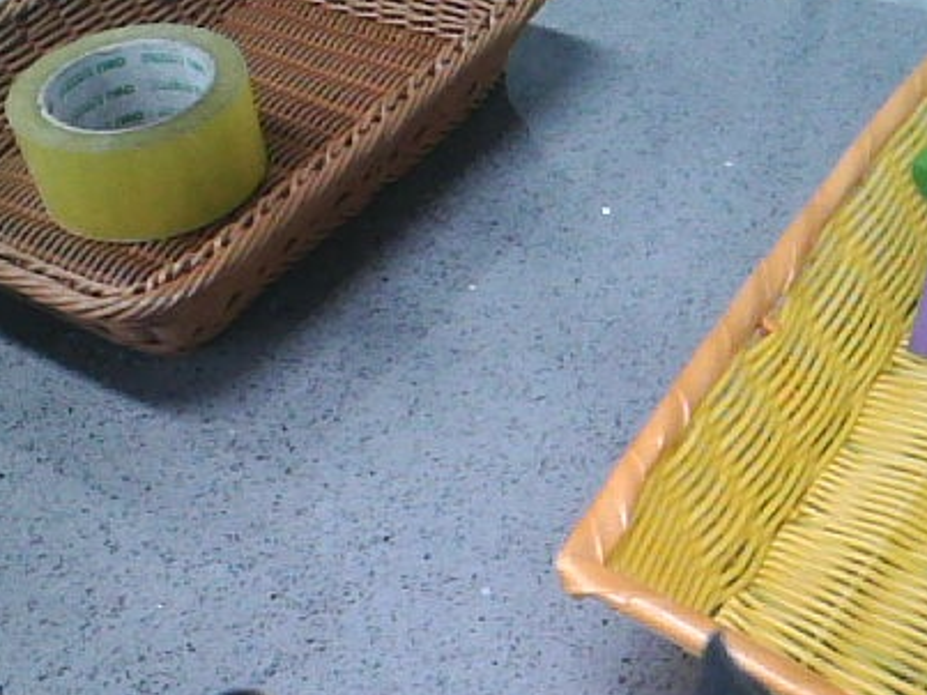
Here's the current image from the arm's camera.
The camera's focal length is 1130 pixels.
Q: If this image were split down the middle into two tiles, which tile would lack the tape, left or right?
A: right
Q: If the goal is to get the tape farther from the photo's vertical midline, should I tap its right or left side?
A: right
